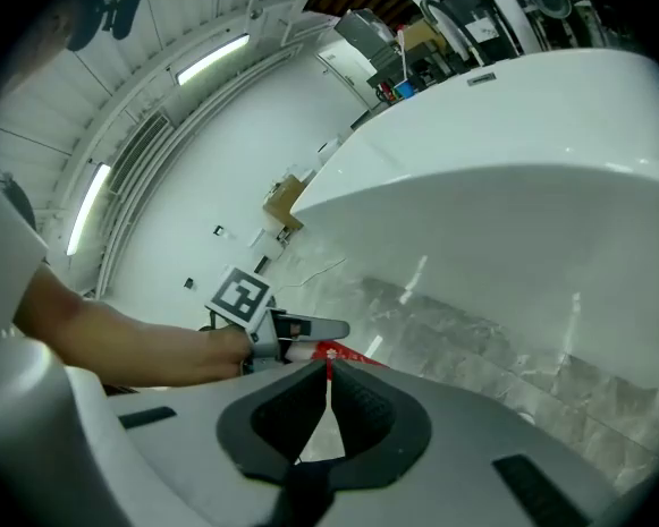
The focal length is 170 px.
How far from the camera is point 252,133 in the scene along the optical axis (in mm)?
2612

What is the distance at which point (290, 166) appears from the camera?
297.5 centimetres

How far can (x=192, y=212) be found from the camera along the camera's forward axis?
2.473 meters

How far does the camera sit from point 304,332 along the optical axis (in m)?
0.207

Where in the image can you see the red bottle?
(343, 354)

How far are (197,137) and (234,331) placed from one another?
12.380 feet

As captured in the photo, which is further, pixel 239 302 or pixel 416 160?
pixel 416 160

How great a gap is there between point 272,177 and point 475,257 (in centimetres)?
342.7

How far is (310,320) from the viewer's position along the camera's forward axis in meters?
0.215

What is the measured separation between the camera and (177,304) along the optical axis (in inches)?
101.42

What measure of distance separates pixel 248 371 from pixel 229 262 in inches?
129.02

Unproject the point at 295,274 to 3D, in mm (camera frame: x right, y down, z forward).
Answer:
(-363, 120, 1802)

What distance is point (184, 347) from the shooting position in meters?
0.154

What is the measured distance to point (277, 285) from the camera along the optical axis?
205.6cm

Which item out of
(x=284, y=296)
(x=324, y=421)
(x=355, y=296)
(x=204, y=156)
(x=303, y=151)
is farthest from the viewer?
(x=303, y=151)

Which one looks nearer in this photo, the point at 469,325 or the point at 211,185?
the point at 469,325

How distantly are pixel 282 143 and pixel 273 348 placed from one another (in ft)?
12.264

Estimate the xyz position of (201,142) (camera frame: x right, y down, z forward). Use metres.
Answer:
(-2.225, -2.159, 2.258)
